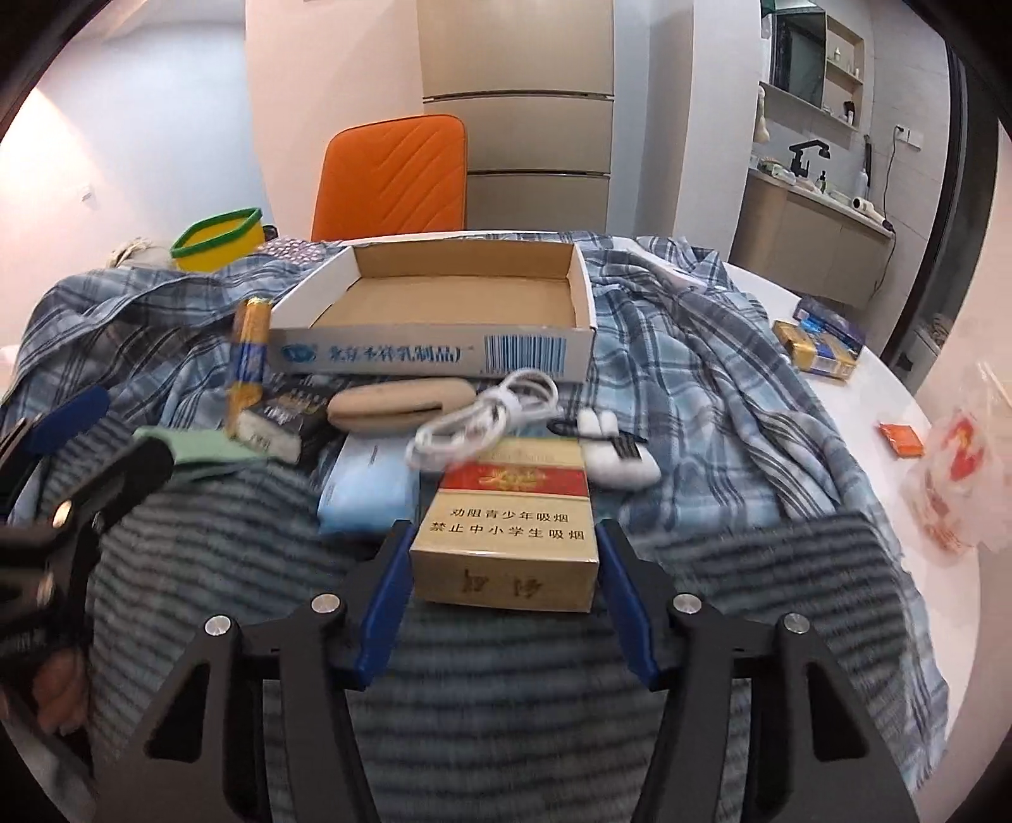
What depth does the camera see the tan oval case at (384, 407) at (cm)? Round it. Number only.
20
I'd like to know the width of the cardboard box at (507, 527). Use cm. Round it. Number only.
5
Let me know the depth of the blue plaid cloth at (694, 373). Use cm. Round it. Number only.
27
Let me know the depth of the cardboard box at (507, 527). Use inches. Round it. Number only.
4
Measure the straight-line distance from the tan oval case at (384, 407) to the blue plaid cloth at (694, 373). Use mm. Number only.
220
